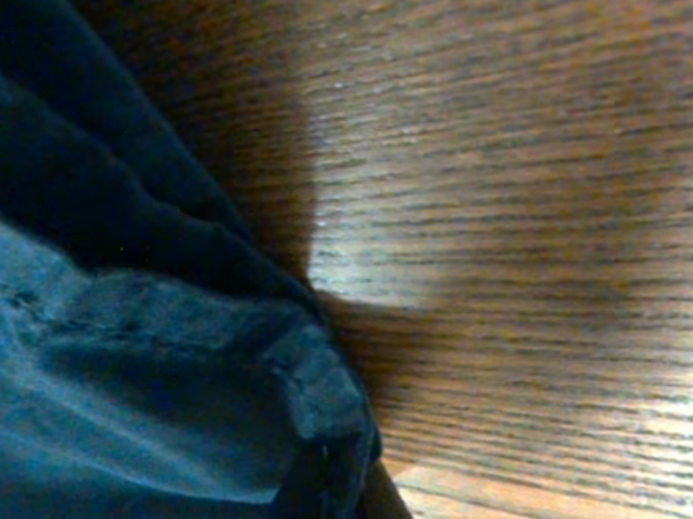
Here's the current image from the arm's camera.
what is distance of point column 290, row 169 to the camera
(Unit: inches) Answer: 2.8 inches
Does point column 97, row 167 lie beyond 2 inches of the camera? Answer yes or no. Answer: yes
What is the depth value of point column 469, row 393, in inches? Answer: 3.0 inches
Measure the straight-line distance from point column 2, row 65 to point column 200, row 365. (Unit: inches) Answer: 2.1 inches
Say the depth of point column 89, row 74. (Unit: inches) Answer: 2.9 inches
